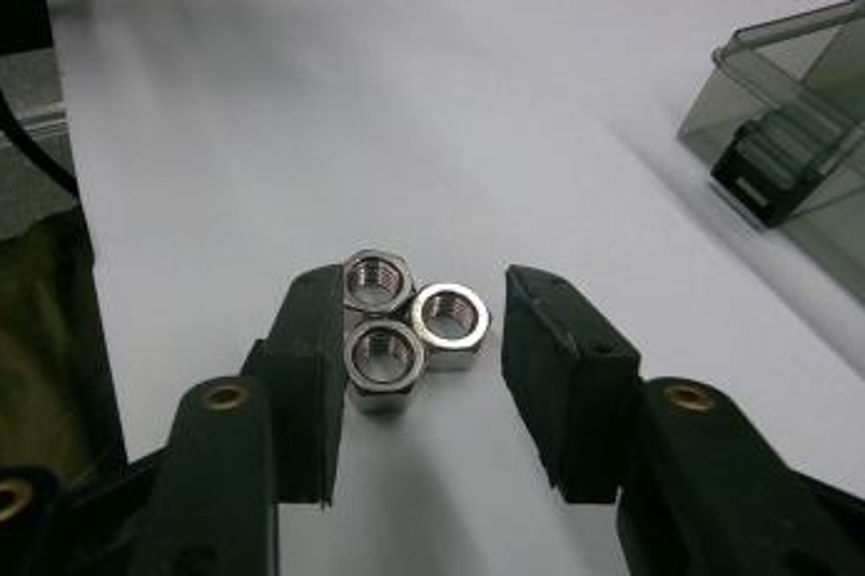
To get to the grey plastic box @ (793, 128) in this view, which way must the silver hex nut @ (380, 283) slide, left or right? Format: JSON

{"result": "right"}

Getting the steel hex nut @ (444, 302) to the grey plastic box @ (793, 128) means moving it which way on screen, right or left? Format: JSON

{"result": "right"}

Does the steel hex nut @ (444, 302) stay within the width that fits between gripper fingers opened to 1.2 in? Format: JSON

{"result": true}

